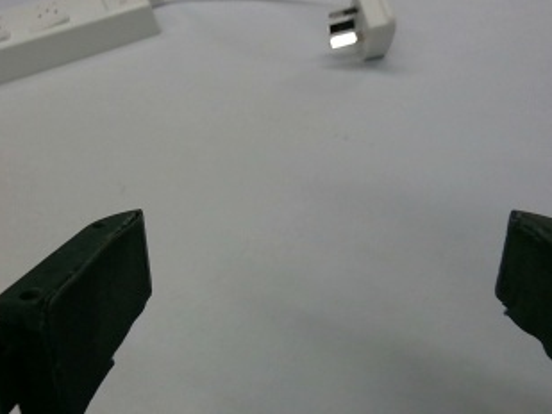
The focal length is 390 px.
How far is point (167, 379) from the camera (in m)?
0.13
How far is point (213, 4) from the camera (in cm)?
35.1
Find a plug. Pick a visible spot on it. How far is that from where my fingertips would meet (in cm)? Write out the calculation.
Where the fingertips would meet: at (317, 222), depth ≈ 11.2 cm
Plug: at (361, 24), depth ≈ 23.2 cm
Forward = object depth - fingertip depth = 23.2 - 11.2 = 12.0 cm
Right of the fingertips ≈ 3.6 cm
Down from the fingertips ≈ -11.2 cm
Total distance = √(forward² + right² + down²) = √(12.0² + 3.6² + (-11.2)²) = 16.8 cm
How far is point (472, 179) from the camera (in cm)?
17.5
